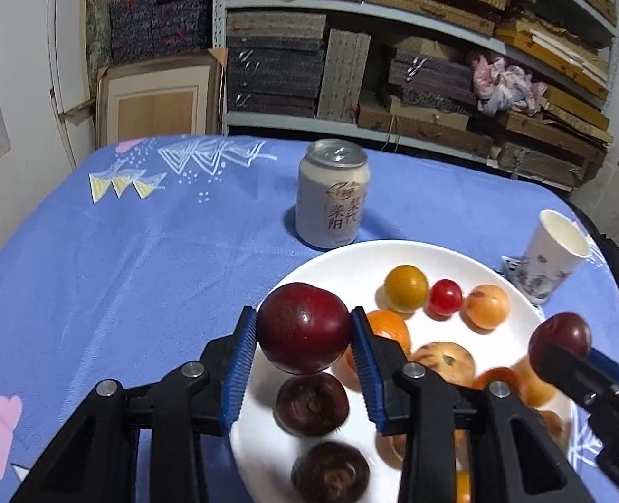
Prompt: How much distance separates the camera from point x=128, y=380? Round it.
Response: The depth is 16 cm.

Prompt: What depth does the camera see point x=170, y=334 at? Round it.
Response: 20 cm from the camera.

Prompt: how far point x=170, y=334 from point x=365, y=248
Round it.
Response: About 17 cm.

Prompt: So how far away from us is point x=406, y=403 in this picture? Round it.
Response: Around 7 cm.

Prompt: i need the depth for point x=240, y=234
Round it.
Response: Looks like 29 cm.

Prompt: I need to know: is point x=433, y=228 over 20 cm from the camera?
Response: yes

